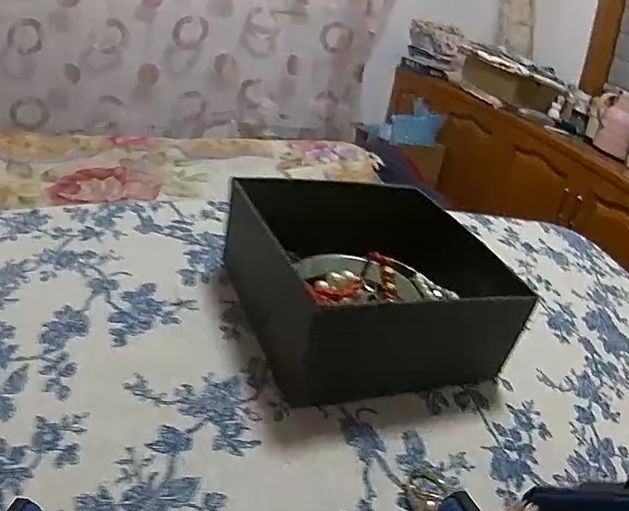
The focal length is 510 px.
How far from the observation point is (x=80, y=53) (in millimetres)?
1749

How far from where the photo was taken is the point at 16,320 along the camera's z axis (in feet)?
0.75

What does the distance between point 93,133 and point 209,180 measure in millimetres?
1048

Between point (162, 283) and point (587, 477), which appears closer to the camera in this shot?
point (587, 477)

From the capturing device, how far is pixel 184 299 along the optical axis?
27.4 centimetres

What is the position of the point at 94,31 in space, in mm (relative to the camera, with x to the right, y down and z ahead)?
(-803, -916, 1734)

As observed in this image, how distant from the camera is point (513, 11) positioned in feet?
6.47

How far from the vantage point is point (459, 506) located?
10.0 centimetres

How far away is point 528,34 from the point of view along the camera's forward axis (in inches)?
78.90

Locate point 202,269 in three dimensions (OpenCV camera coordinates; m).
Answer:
(-0.067, 0.008, 0.304)

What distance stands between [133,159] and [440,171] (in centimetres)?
129.6

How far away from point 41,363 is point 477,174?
1877 millimetres

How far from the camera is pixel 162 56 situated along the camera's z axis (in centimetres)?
189.9

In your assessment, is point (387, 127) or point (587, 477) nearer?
point (587, 477)

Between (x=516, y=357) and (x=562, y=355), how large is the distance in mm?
44

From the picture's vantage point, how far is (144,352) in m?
0.23

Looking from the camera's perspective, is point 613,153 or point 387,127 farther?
point 387,127

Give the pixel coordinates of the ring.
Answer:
(426, 493)
